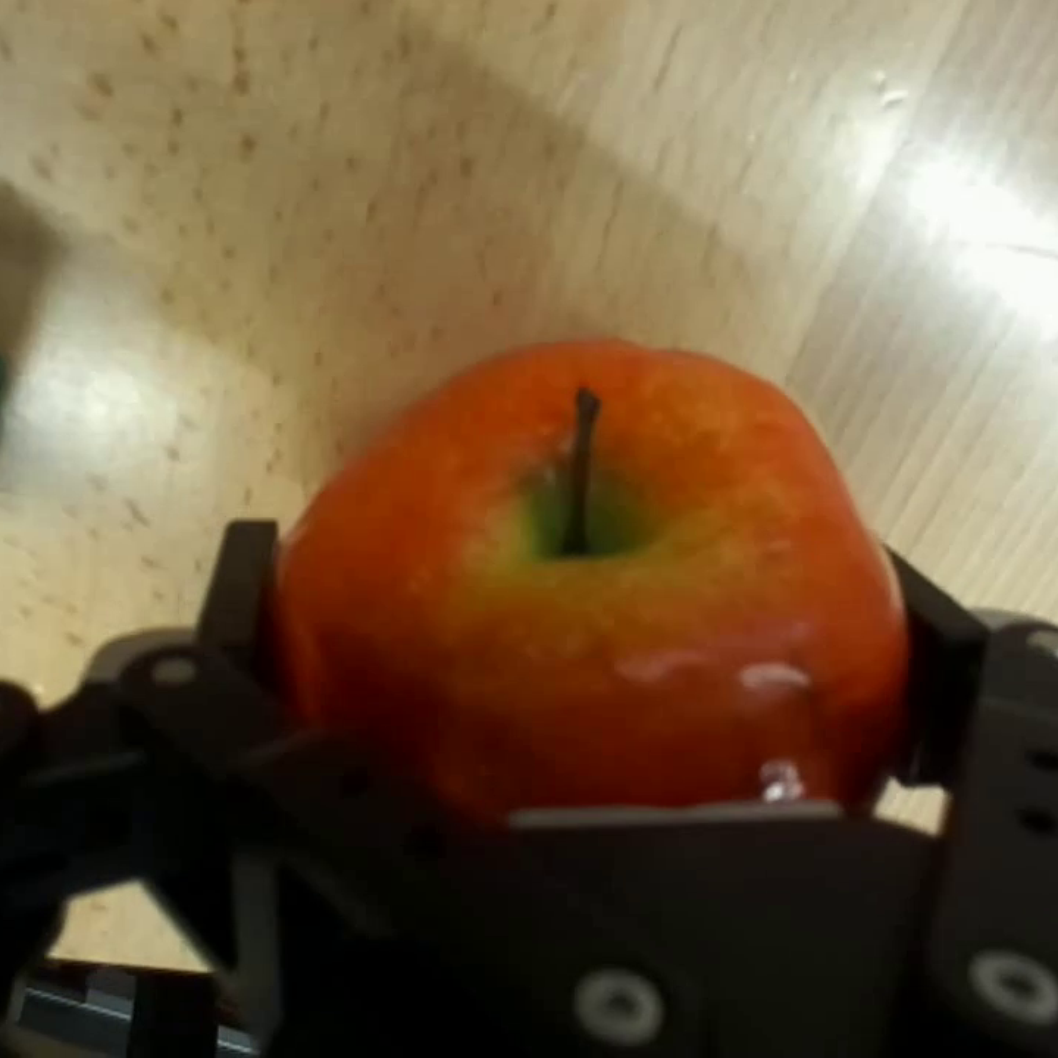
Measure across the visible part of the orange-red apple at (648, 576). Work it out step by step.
Real size ≈ 7.2 cm
Edges: (276, 587), (890, 570)
Apparent size = sqrt((890 - 276)^2 + (587 - 570)^2) = 614 px
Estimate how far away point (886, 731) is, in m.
0.12
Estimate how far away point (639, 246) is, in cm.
17.1
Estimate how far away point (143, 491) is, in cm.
18.9
